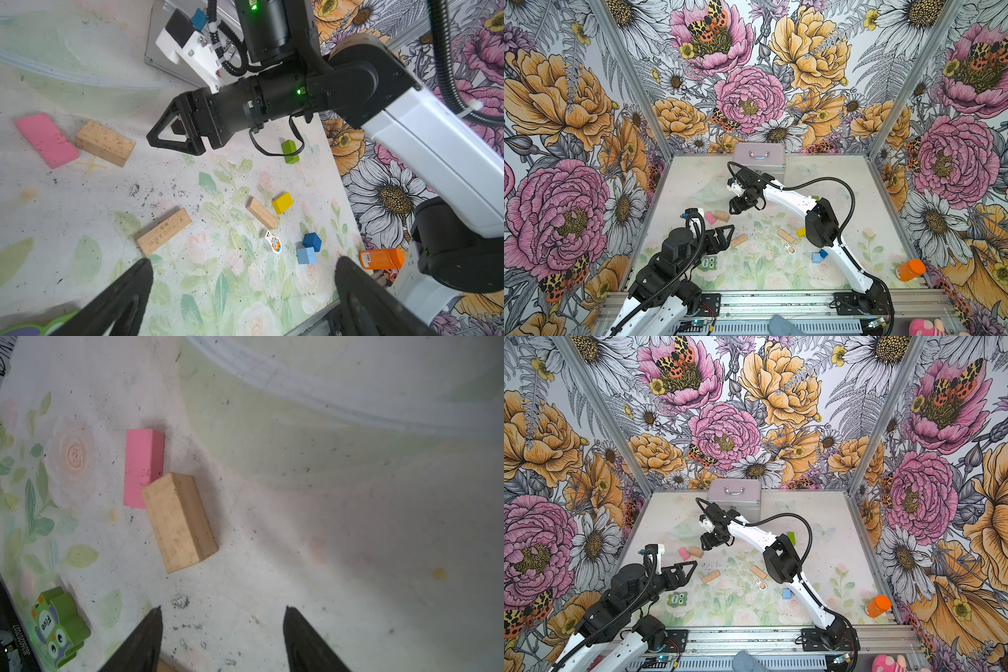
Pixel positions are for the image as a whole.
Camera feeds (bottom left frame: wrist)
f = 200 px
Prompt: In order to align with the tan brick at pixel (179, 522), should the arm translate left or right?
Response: left

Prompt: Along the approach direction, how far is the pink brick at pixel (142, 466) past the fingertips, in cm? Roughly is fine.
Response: approx. 9 centimetres

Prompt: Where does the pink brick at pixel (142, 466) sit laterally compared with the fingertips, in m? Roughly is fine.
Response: left 0.06 metres

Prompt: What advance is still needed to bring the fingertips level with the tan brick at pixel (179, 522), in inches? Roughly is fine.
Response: approx. 2 inches

